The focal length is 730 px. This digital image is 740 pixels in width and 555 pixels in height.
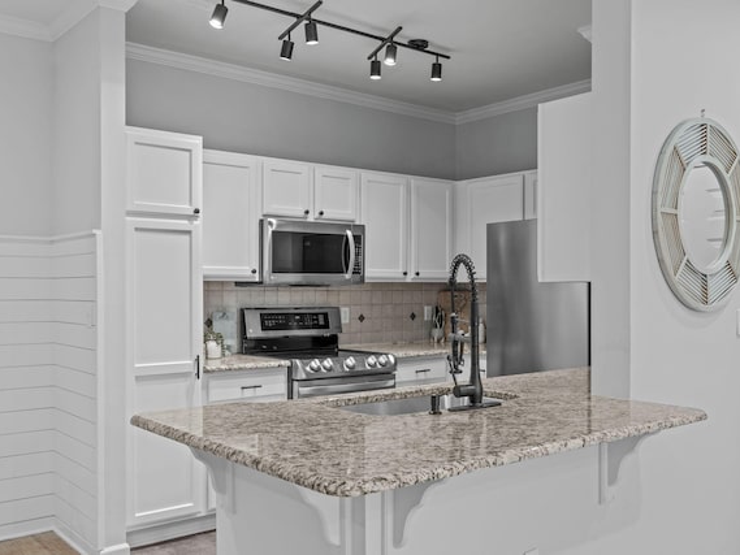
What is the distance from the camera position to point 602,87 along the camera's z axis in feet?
8.86

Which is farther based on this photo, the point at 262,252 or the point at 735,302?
the point at 262,252

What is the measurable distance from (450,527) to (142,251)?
8.17 ft

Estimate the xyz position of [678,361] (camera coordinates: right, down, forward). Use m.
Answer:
(1.18, 0.32, 2.82)

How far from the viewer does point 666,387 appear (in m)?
2.76

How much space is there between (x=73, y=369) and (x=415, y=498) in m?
2.64

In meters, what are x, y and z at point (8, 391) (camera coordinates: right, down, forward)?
(-1.93, 0.61, 3.87)

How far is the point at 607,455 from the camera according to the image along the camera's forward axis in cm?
232

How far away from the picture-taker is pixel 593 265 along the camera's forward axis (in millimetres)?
2693

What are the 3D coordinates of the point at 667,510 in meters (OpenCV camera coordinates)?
(1.10, 0.86, 2.70)

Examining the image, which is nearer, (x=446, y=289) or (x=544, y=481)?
(x=544, y=481)

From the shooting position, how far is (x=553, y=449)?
178cm

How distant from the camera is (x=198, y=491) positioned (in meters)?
4.01

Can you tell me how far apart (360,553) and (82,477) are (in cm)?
247

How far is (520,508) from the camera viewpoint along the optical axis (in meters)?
2.08

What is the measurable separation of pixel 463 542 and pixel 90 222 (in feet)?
8.40

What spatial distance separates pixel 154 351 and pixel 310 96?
89.4 inches

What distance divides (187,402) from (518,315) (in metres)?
2.01

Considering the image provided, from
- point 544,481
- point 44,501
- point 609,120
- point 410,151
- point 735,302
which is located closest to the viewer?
point 544,481

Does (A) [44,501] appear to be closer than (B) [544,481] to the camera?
No

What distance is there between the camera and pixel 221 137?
187 inches

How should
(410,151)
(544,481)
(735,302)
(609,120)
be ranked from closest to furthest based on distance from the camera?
(544,481) → (609,120) → (735,302) → (410,151)

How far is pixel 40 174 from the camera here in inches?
158
